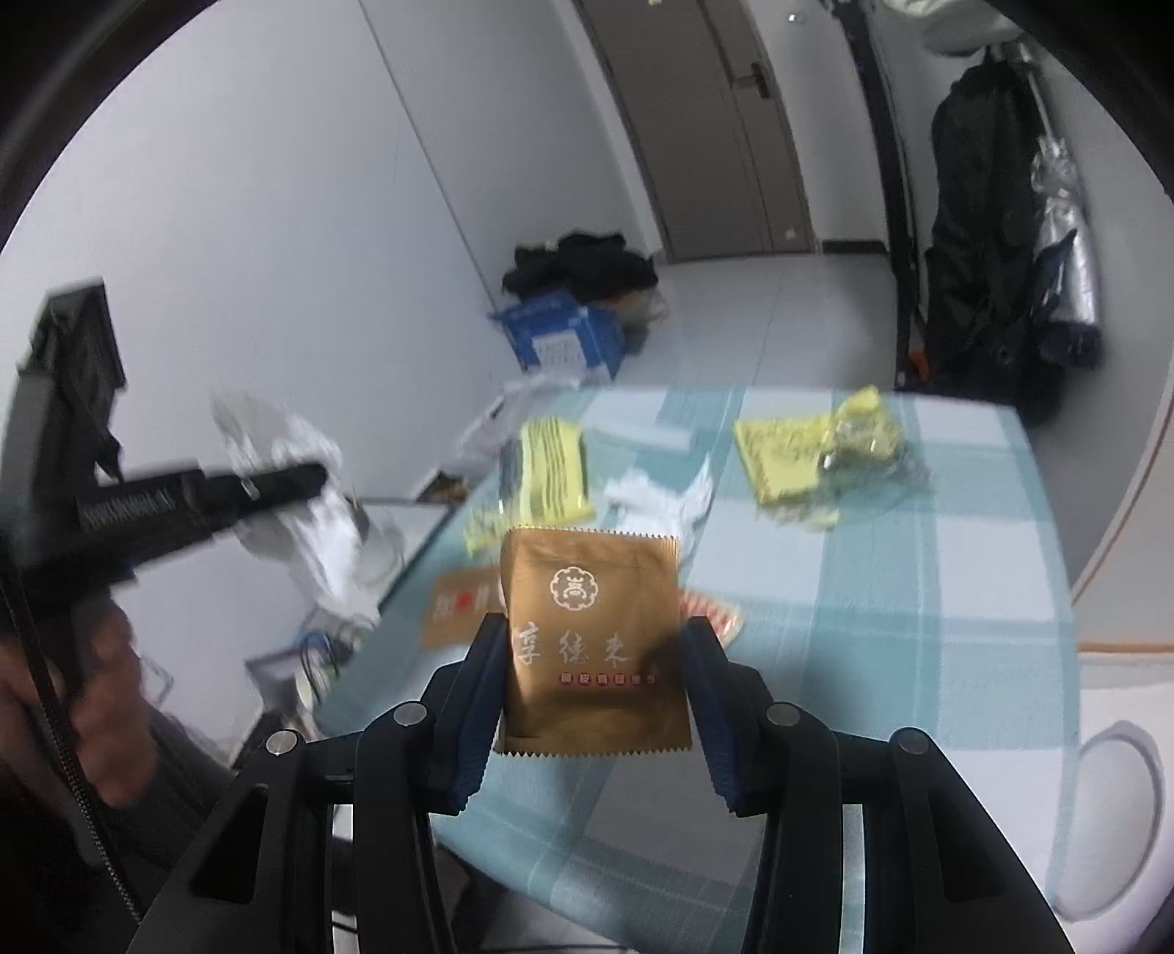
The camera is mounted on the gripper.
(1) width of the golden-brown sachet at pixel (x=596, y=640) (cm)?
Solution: 4.0
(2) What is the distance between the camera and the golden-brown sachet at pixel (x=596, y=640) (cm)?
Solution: 10.7
